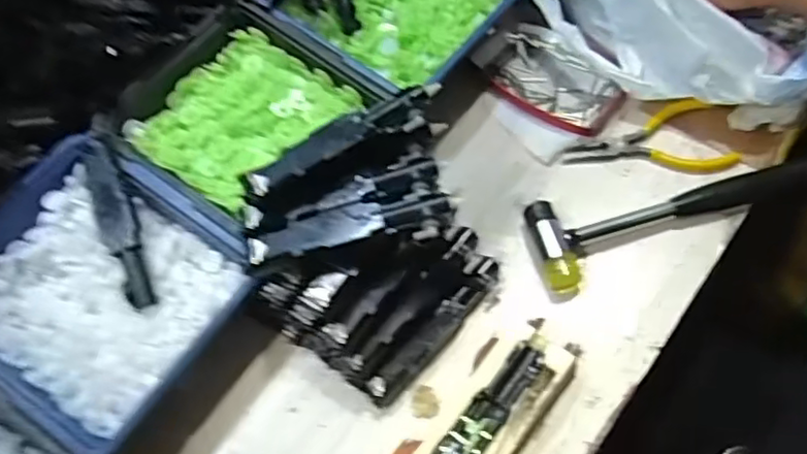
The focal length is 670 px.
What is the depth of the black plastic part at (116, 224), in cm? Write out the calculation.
Opposite edges: (95, 140), (141, 309)
Real span ≈ 11.2 cm
Span in pixels = √((141 - 95)² + (309 - 140)²) = 175 px
Depth = focal length × real span / span in pixels = 670 × 11.2 / 175 = 42.9 cm
